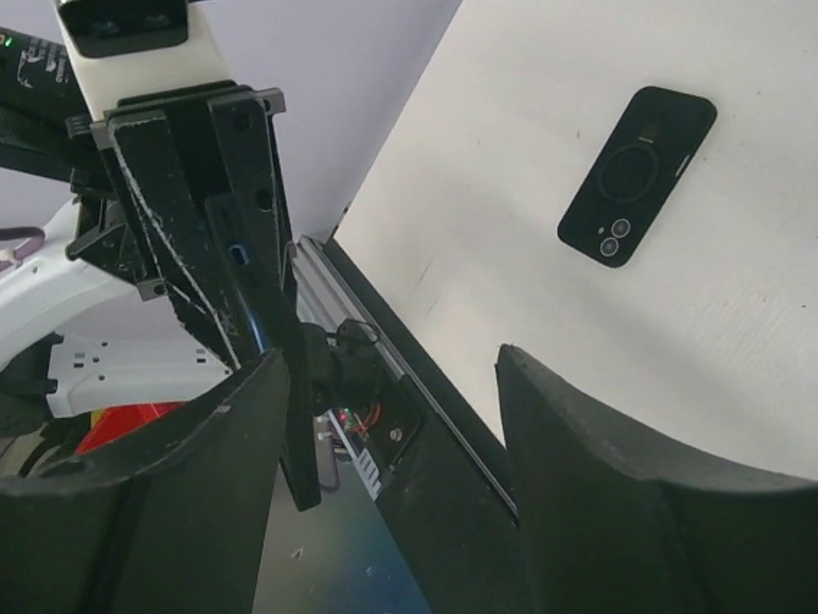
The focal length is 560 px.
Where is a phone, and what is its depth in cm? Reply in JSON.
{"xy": [657, 139], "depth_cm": 45.6}
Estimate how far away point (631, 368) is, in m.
0.438
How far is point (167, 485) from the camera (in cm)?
7.2
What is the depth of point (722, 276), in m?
0.403
